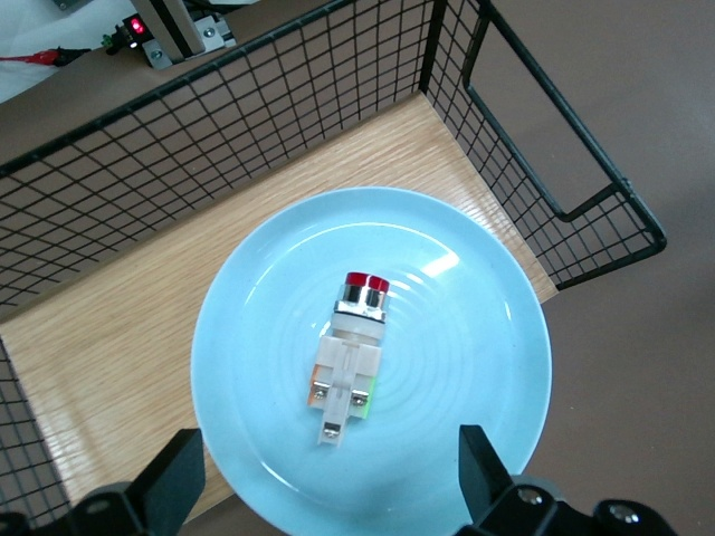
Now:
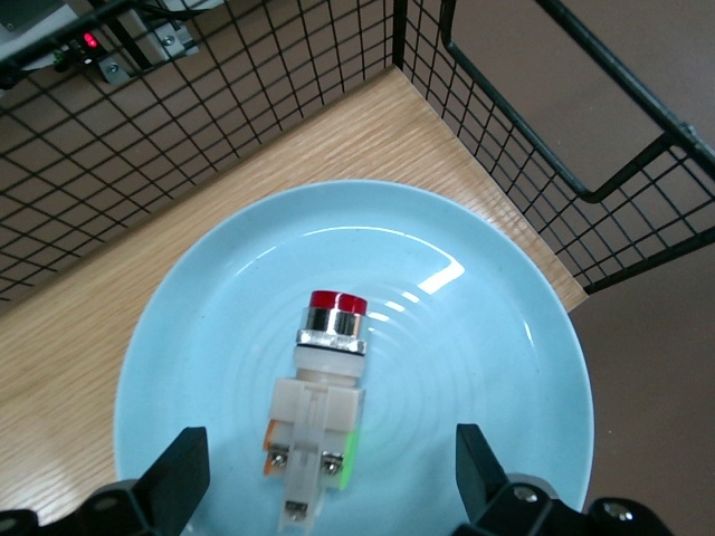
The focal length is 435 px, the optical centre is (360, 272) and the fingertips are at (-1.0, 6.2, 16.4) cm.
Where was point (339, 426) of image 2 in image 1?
[366, 372]
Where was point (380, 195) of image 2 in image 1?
[403, 201]
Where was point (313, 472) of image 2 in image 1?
[345, 404]
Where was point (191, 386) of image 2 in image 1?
[245, 339]
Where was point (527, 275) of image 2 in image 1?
[513, 273]
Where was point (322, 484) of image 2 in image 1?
[351, 413]
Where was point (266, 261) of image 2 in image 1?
[308, 246]
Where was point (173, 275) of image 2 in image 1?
[239, 250]
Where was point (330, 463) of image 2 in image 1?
[357, 399]
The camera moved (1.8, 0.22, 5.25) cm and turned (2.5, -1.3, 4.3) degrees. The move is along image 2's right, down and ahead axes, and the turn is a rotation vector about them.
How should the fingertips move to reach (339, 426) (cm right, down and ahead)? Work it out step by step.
In image 1: (366, 372)
Lens distortion: small
Corrected for the turn = (366, 372) rotated by (-2.5, 1.3, -4.3) degrees = (384, 391)
Parallax in x = 384 - 339 = 45 px
Pixels from centre = 384 - 360 = 24 px
Depth = (focal length · move right - pixels from centre · move ahead) / parallax = (435 · 1.8 - 24 · 5.25) / 45 = (783 - 126) / 45 = 657 / 45 = 14.6 cm
Right of the camera = (x - centre x) · depth / focal length = (339 - 360) · 14.6 / 435 = -0.7 cm
Down from the camera = (y - centre y) · depth / focal length = (426 - 272) · 14.6 / 435 = 5.2 cm
From the fingertips = (right, down, depth) - fingertips = (-0.7, 5.2, 14.6) - (-1.0, 6.2, 16.4) = (0.3, -1.0, -1.8) cm
Between the fingers? maybe
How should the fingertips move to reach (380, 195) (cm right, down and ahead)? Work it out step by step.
In image 1: (403, 201)
Lens distortion: small
Corrected for the turn = (403, 201) rotated by (-2.5, 1.3, -4.3) degrees = (408, 217)
Parallax in x = 408 - 380 = 28 px
Pixels from centre = 408 - 360 = 48 px
Depth = (focal length · move right - pixels from centre · move ahead) / parallax = (435 · 1.8 - 48 · 5.25) / 28 = (783 - 252) / 28 = 531 / 28 = 19.0 cm
Right of the camera = (x - centre x) · depth / focal length = (380 - 360) · 19.0 / 435 = 0.9 cm
Down from the camera = (y - centre y) · depth / focal length = (195 - 272) · 19.0 / 435 = -3.4 cm
From the fingertips = (right, down, depth) - fingertips = (0.9, -3.4, 19.0) - (-1.0, 6.2, 16.4) = (1.9, -9.6, 2.6) cm
Between the fingers? no
